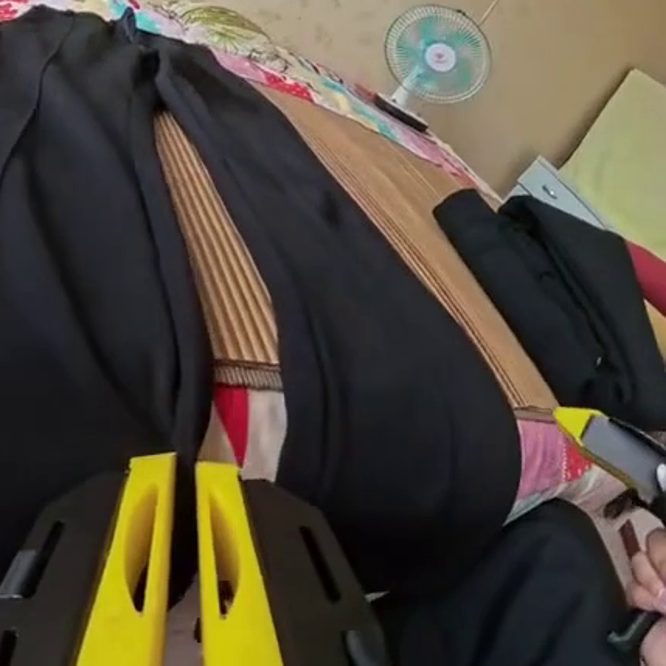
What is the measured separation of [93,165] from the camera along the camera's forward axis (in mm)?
244

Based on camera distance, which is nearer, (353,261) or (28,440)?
(28,440)

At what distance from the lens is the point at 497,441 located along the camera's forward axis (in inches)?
12.30

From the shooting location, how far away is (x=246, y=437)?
0.20 m

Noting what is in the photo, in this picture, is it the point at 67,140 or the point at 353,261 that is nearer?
the point at 67,140

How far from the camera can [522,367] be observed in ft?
1.52

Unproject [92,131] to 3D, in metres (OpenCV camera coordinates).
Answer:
(-0.154, -0.155, 0.272)

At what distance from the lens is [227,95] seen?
583 millimetres

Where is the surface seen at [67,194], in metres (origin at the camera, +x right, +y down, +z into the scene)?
(-0.137, -0.086, 0.212)

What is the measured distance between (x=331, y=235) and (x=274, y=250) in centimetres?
9.5

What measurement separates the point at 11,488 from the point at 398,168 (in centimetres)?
82.1

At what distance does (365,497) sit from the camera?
0.23m

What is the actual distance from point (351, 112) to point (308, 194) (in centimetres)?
75.2

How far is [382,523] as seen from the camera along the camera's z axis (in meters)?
0.24

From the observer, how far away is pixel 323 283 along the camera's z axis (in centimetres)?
31.0

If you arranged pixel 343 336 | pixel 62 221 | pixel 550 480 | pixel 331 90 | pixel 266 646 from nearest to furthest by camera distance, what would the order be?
1. pixel 266 646
2. pixel 62 221
3. pixel 343 336
4. pixel 550 480
5. pixel 331 90

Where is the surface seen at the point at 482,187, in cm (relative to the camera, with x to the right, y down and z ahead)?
(46.5, -45.6, 134.4)

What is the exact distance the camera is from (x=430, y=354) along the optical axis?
0.33 metres

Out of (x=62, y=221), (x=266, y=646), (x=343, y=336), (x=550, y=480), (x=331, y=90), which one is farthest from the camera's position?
(x=331, y=90)

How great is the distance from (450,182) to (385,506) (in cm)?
95.1

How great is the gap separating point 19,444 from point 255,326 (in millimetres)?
152

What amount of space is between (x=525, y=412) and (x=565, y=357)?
0.13 m

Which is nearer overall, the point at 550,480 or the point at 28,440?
the point at 28,440
